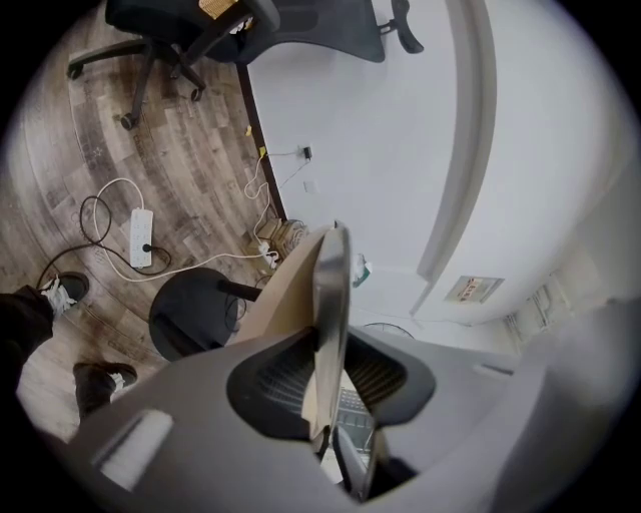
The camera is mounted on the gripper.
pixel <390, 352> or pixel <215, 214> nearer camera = Pixel <390, 352>.
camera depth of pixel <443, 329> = 1.44 m.
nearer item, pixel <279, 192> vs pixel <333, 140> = Pixel <333, 140>.
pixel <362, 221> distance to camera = 1.12 m.
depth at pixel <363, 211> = 1.06 m.
